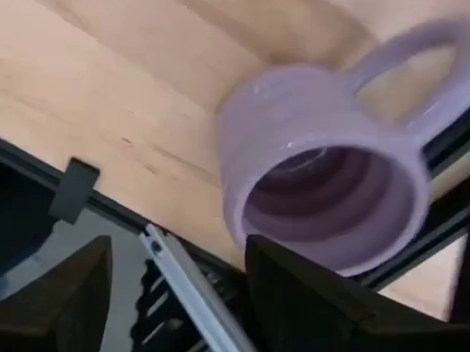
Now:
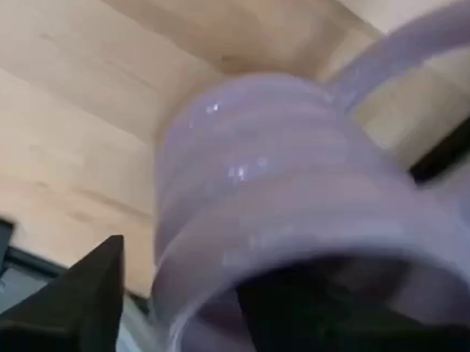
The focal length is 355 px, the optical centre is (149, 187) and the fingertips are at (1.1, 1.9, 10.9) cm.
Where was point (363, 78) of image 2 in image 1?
[367, 70]
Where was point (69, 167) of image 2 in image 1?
[150, 129]
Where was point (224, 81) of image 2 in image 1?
[269, 71]
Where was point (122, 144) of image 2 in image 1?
[192, 114]
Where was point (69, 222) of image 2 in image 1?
[142, 172]
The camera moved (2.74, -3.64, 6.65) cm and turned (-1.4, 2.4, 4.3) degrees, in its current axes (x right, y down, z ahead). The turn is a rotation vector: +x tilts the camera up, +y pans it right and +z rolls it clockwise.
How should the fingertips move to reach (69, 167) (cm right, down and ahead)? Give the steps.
In image 1: (150, 129)
Lens distortion: small
Without the rotation = (150, 129) rotated by (1.4, -2.4, -4.3) degrees = (130, 121)
Shift in x = 130 − 69 = 61 px
Pixels from centre = 130 − 149 = -19 px
Depth = (focal length × move right − pixels from centre × move ahead) / shift = (355 × 2.74 − (-19) × 6.65) / 61 = (972.7 − (-126.35)) / 61 = 1099.05 / 61 = 18.0 cm
Right of the camera = (x − centre x) × depth / focal length = (69 − 149) × 18.0 / 355 = -4.1 cm
Down from the camera = (y − centre y) × depth / focal length = (167 − 187) × 18.0 / 355 = -1.0 cm
From the fingertips = (right, down, depth) − fingertips = (-4.1, -1.0, 18.0) − (1.1, 1.9, 10.9) = (-5.2, -2.9, 7.1) cm
If I closed now, would that point be between the fingertips? no
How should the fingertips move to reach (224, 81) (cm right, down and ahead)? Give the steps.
In image 1: (269, 71)
Lens distortion: small
Without the rotation = (269, 71) rotated by (1.4, -2.4, -4.3) degrees = (244, 55)
Shift in y = 55 − 81 = -26 px
Pixels from centre = 55 − 187 = -132 px
Depth = (focal length × move down − pixels from centre × move ahead) / shift = (355 × (-3.64) − (-132) × 6.65) / (-26) = (-1292.2 − (-877.8)) / (-26) = -414.4 / (-26) = 15.9 cm
Right of the camera = (x − centre x) × depth / focal length = (224 − 149) × 15.9 / 355 = 3.4 cm
Down from the camera = (y − centre y) × depth / focal length = (81 − 187) × 15.9 / 355 = -4.7 cm
From the fingertips = (right, down, depth) − fingertips = (3.4, -4.7, 15.9) − (1.1, 1.9, 10.9) = (2.3, -6.6, 5.0) cm
If I closed now, would that point be between the fingertips? no
